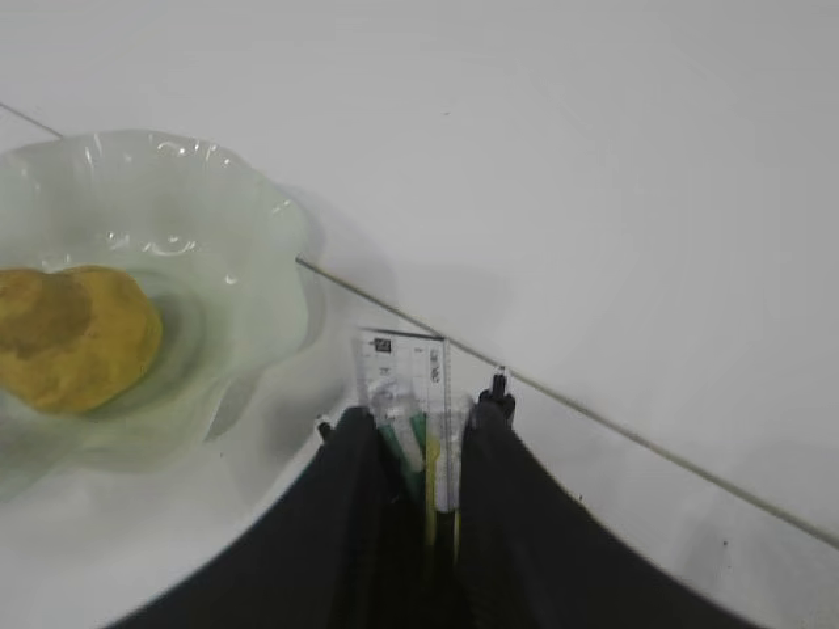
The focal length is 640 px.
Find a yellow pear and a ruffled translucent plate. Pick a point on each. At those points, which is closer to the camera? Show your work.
Yellow pear: at (80, 328), depth ≈ 29.0 cm
Ruffled translucent plate: at (164, 209), depth ≈ 38.3 cm
Depths: 29.0 < 38.3
Answer: yellow pear
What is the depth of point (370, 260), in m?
0.39
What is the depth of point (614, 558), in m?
0.07
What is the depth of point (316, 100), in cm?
48.2
